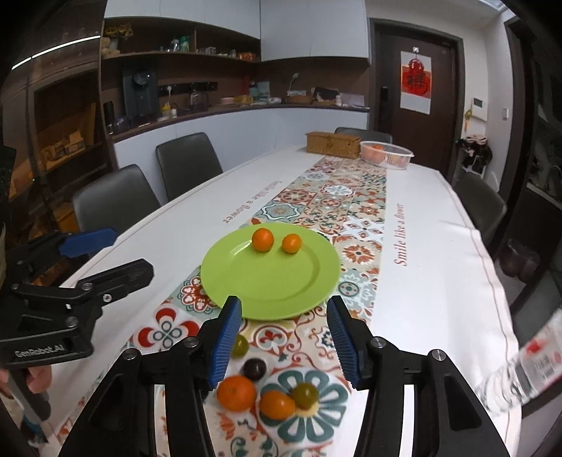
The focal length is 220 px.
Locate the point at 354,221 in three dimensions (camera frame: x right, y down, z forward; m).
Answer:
(0.159, -0.047, 0.470)

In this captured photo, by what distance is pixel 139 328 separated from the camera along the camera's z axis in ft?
0.816

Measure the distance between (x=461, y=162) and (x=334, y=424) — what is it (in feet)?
7.588

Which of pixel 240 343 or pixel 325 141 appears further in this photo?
pixel 325 141

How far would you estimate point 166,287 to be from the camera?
1.041 ft

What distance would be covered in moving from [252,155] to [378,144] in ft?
3.552

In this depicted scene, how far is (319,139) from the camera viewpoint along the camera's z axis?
3.120ft

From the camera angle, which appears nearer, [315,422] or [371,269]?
[315,422]

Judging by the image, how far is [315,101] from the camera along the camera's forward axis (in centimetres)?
175.4

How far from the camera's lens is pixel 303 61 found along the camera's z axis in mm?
1631

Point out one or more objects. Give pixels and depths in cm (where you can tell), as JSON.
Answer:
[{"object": "water bottle", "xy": [527, 366]}, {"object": "green plate", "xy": [267, 281], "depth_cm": 32.3}]

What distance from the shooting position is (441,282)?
306 mm

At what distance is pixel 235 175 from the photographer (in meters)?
0.750

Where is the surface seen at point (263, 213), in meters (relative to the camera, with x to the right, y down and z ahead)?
(-0.048, -0.066, 0.504)

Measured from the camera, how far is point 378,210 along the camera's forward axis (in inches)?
20.12

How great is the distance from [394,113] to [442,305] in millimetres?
2242

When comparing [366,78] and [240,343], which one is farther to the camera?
[366,78]

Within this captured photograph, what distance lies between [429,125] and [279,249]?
2300mm
